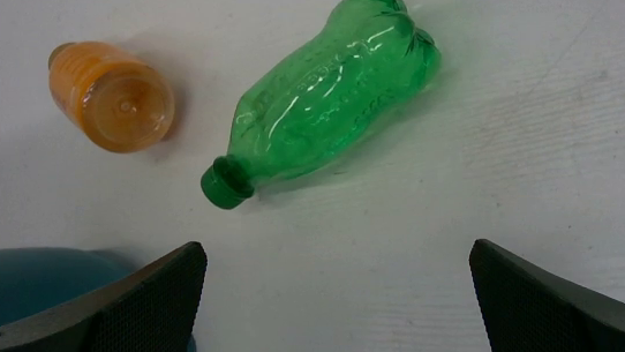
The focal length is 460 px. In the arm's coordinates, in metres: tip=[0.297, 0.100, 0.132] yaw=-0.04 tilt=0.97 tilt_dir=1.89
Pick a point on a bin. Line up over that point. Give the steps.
Bin: at (34, 300)
Spot straight below the gripper: (439, 219)
Error right in the picture: about -0.218 m
Error up in the picture: about -0.050 m
Picture right, in the arm's axes = (cos(yaw), sin(yaw)) = (cos(-0.04), sin(-0.04)) = (0.999, -0.040)
Picture up, in the arm's axes = (-sin(yaw), cos(yaw)) = (0.040, 0.999)
Move = error right * picture right + error up * picture up = -0.218 * (0.999, -0.040) + (-0.050) * (0.040, 0.999) = (-0.220, -0.041) m
Target = tip + move = (0.297, 0.100) + (-0.220, -0.041) = (0.077, 0.059) m
Length of the move = sqrt((-0.220)^2 + (-0.041)^2) = 0.224 m
Lined up before the move (within 0.02 m)? 0.224 >= 0.02, so no
